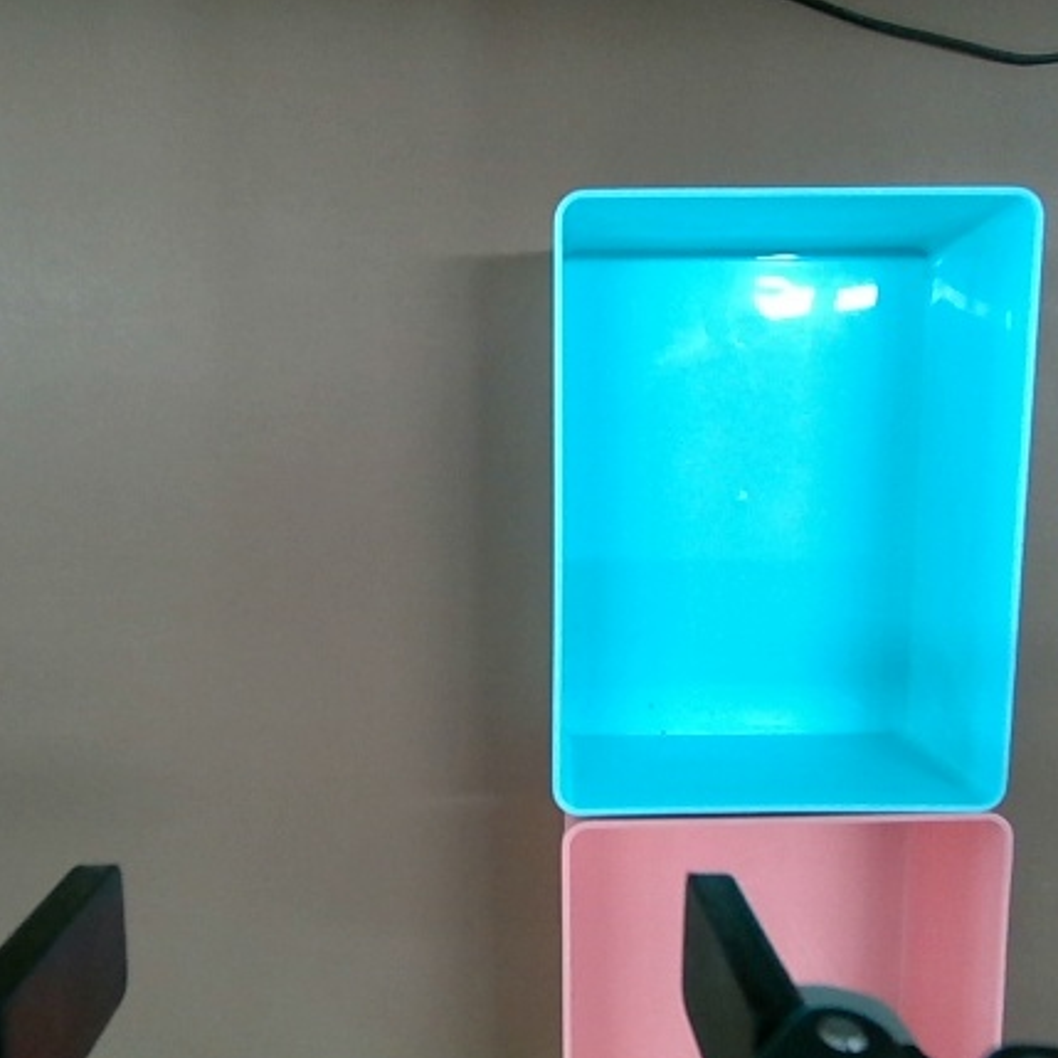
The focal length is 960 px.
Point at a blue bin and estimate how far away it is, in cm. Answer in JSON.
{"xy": [795, 368], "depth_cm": 57.6}
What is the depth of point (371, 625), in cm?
59.9
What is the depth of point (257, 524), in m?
0.592
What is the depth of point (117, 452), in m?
0.588
